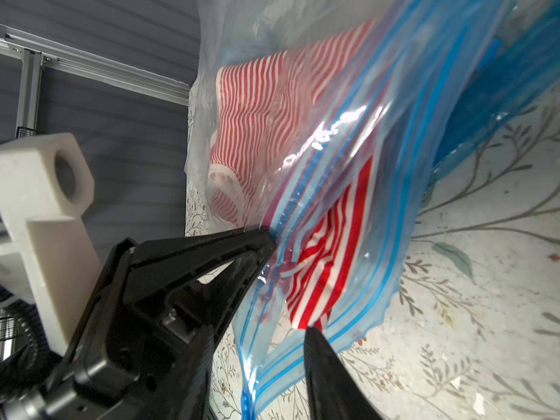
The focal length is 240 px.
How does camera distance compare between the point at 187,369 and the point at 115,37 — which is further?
the point at 115,37

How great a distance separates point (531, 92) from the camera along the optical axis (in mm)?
131

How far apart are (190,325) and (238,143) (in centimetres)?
18.4

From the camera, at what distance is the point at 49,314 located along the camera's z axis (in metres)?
0.089

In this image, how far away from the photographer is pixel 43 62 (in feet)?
1.740

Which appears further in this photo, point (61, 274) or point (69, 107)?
point (69, 107)

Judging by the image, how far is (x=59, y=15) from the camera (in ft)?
1.500

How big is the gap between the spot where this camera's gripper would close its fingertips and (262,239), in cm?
5.1

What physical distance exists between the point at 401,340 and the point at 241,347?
0.113m

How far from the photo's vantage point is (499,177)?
0.457 feet

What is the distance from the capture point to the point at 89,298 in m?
0.113

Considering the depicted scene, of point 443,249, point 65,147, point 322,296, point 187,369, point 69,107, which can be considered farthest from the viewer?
point 69,107

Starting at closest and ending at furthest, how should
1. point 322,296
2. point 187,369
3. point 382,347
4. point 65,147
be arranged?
point 187,369 → point 65,147 → point 322,296 → point 382,347

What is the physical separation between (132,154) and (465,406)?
77.3cm

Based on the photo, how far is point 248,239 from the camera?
0.428 feet

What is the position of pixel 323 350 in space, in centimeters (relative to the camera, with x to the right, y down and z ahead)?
(1.4, 4.3, 8.0)

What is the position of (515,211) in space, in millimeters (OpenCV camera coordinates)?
(122, 1, 134)

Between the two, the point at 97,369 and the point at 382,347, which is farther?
the point at 382,347

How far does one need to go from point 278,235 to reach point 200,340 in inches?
2.70

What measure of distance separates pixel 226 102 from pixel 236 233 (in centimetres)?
18.9

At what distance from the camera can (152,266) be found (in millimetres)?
119

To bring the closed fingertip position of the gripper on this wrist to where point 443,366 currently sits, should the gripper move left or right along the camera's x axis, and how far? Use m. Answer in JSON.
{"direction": "right", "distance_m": 0.108}

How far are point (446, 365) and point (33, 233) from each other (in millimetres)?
221

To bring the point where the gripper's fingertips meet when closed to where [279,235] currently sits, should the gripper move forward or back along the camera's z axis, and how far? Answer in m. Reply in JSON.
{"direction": "forward", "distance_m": 0.042}

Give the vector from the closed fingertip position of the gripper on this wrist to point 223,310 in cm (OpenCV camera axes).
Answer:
(-2.7, 0.7, 4.4)

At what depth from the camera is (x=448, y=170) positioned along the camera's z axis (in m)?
0.158

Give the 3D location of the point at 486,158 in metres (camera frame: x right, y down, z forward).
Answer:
(0.116, -0.028, 0.144)
